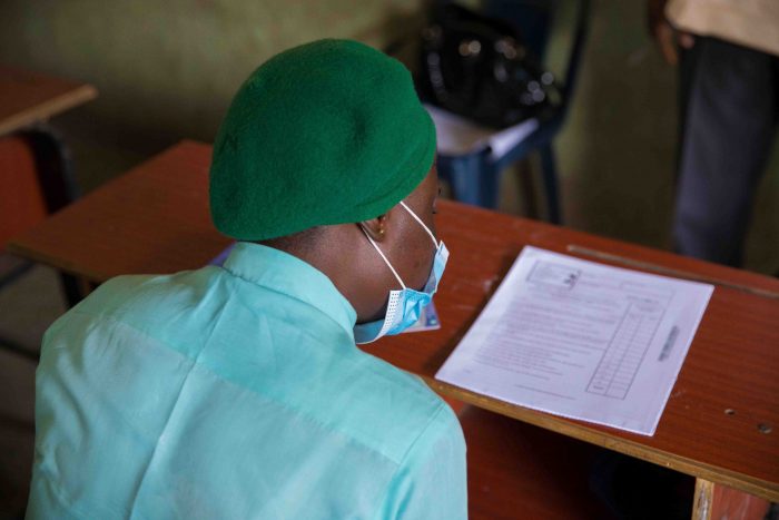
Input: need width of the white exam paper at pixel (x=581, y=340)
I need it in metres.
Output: ~0.17 metres
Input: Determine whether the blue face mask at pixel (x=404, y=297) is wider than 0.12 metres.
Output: no
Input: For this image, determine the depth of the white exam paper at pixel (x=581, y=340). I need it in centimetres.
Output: ~161 centimetres
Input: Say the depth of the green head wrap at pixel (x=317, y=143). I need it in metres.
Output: ~1.25 metres
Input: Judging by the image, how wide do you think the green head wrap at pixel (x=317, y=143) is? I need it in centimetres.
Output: ~19 centimetres
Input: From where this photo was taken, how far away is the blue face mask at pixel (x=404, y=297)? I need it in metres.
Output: ~1.44 metres
